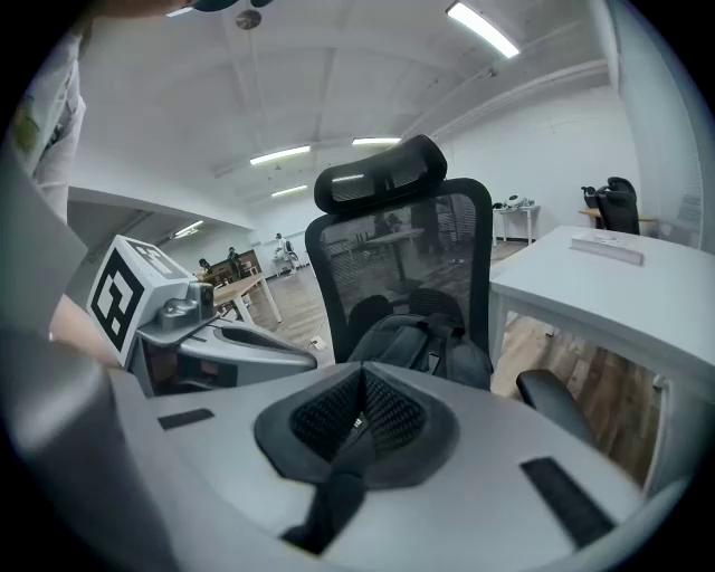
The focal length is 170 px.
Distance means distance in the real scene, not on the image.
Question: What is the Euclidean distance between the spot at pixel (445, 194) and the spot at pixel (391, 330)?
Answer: That's roughly 36.0cm.

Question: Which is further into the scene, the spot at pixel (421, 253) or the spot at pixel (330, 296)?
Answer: The spot at pixel (330, 296) sits farther back.

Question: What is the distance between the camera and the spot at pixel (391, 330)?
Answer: Somewhere near 37.8cm.

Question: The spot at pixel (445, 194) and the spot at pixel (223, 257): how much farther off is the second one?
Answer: By about 465.3cm.

